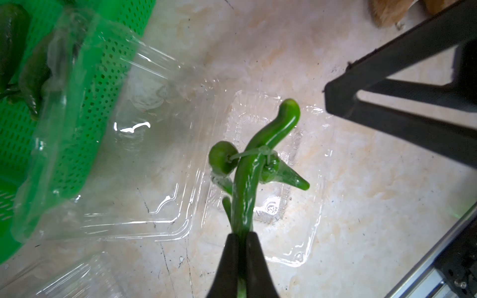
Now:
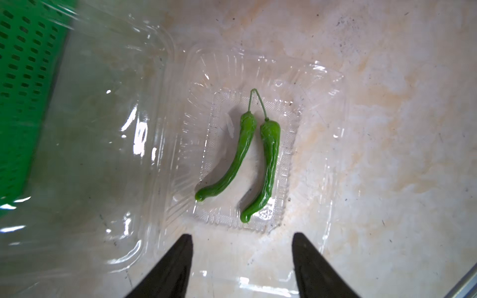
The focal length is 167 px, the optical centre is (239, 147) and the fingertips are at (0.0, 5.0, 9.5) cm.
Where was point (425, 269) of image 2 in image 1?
[388, 257]
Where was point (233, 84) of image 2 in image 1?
[253, 110]
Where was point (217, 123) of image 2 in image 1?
[239, 138]
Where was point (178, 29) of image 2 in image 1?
[215, 65]
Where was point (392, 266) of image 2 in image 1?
[364, 254]
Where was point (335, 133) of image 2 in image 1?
[326, 153]
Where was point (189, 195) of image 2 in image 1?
[216, 193]
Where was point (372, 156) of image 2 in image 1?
[353, 170]
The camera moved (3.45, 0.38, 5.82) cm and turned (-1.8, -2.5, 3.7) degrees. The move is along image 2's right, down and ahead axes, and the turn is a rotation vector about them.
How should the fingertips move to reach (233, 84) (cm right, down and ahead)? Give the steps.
Match in image 1: (253, 110)
Lens distortion: small
With the camera's turn undone = (253, 110) rotated by (1.8, 2.5, -3.7) degrees = (258, 103)
Parallax in x = 258 - 233 = 25 px
Pixels from centre = 258 - 239 = 19 px
Depth = (focal length * move right - pixels from centre * move ahead) / parallax = (167 * 3.45 - 19 * 5.82) / 25 = (576.15 - 110.58) / 25 = 465.57 / 25 = 18.6 cm
Right of the camera ≈ -0.7 cm
Down from the camera ≈ -6.6 cm
Offset = (right, down, depth) - fingertips = (-0.7, -6.6, 18.6) - (0.0, 5.0, 9.5) = (-0.7, -11.6, 9.1) cm
Is that point where the fingertips would close? no
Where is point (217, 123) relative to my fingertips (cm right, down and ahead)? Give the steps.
Match in image 1: (239, 138)
Lens distortion: small
With the camera's turn undone = (239, 138) rotated by (1.8, 2.5, -3.7) degrees = (246, 133)
Parallax in x = 246 - 217 = 29 px
Pixels from centre = 246 - 239 = 7 px
Depth = (focal length * move right - pixels from centre * move ahead) / parallax = (167 * 3.45 - 7 * 5.82) / 29 = (576.15 - 40.74) / 29 = 535.41 / 29 = 18.5 cm
Right of the camera ≈ -2.5 cm
Down from the camera ≈ -2.4 cm
Offset = (right, down, depth) - fingertips = (-2.5, -2.4, 18.5) - (0.0, 5.0, 9.5) = (-2.5, -7.4, 9.0) cm
Is that point where the fingertips would close? no
